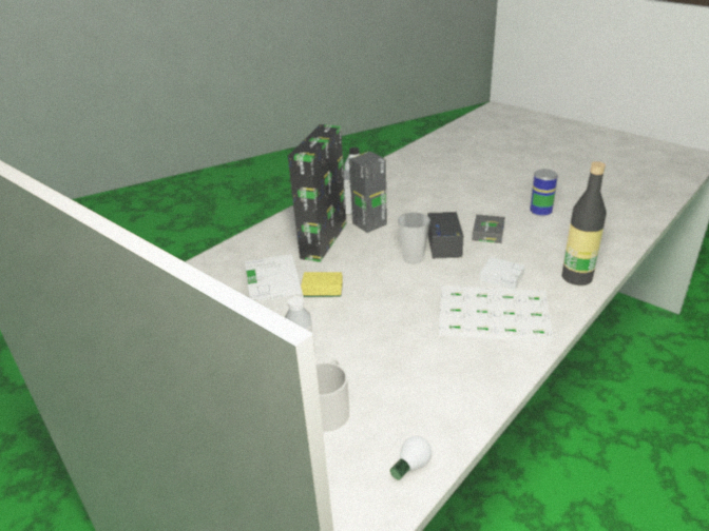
**Question:** What's the distance to the bottle at (586,231) from the camera position? Answer in m.
**Answer:** 1.38m

**Question:** Of the spot at (309,320) and the book at (272,281), is the latter farther from the camera? Reply YES or NO.
**Answer:** YES

**Question:** depth from camera for the spot at (3,397)
Answer in m.
**Answer:** 2.23m

**Question:** Guess how far the box at (489,229) is from the lens. Answer in m.
**Answer:** 1.64m

**Question:** What's the depth of the spot at (161,523) in this frame? Answer in m.
**Answer:** 1.19m

**Question:** How far back from the lens is the spot at (593,274)? Answer in m.
**Answer:** 1.46m

**Question:** Find the distance between the spot at (596,236) and the camera. Answer in m.
**Answer:** 1.38m

**Question:** I'd like to know the distance between the spot at (161,523) and the book at (272,281). Answer in m.
**Answer:** 0.56m

